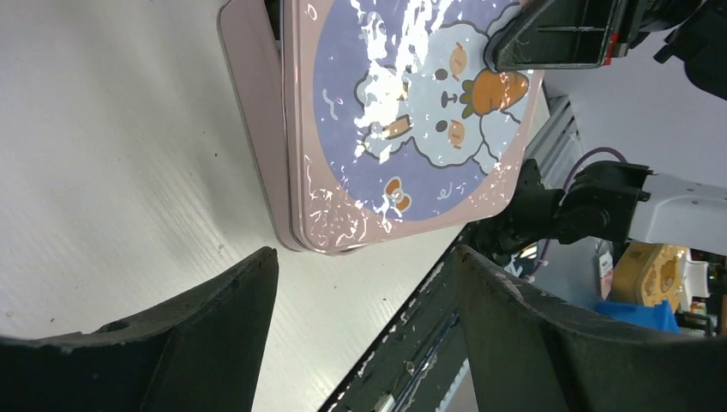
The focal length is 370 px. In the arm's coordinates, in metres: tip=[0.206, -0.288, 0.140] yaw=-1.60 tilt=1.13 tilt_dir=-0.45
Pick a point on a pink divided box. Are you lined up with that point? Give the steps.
Pink divided box: at (387, 122)
Spot straight below the gripper: (237, 249)
Error right in the image ~ 0.050 m
Error up in the image ~ 0.074 m
Image right, in the arm's axes = (cos(yaw), sin(yaw)) = (cos(-1.60), sin(-1.60)) = (-0.029, -1.000)
Image up, in the arm's axes = (-sin(yaw), cos(yaw)) = (1.000, -0.029)
Move = error right * image right + error up * image up = 0.050 * (-0.029, -1.000) + 0.074 * (1.000, -0.029) = (0.073, -0.052) m
Goal = tip + move = (0.206, -0.288) + (0.073, -0.052) = (0.279, -0.340) m
Distance to move = sqrt(0.073**2 + (-0.052)**2) = 0.090 m
Lined up (within 0.02 m)? 0.090 >= 0.02, so no
